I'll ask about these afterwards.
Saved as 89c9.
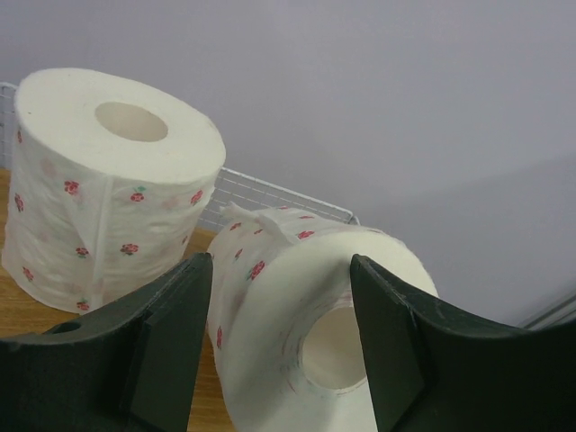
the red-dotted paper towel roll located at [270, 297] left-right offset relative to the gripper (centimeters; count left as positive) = 0.4
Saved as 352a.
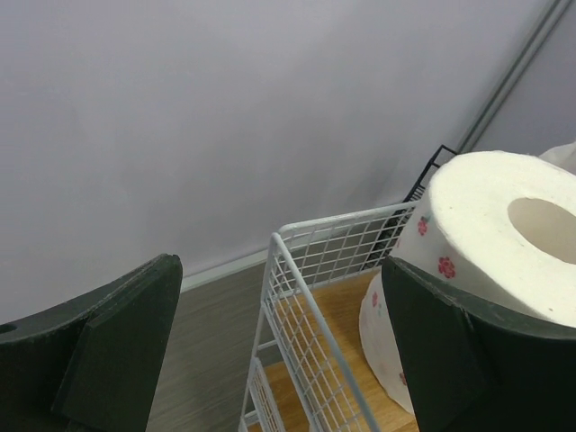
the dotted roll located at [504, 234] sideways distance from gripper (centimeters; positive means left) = -9.3
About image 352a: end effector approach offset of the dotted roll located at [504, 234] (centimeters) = 0.6
